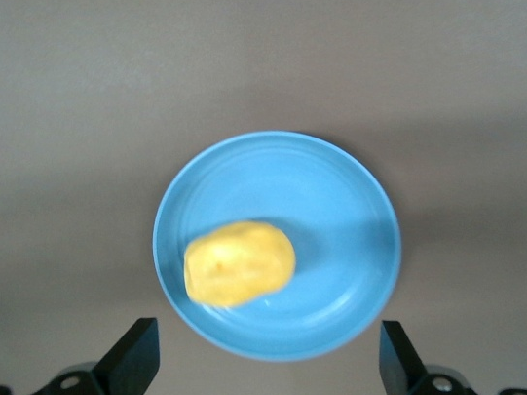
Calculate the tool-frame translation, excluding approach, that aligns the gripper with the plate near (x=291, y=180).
right: 7 mm, then up: 51 mm
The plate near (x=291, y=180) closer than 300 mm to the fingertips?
yep
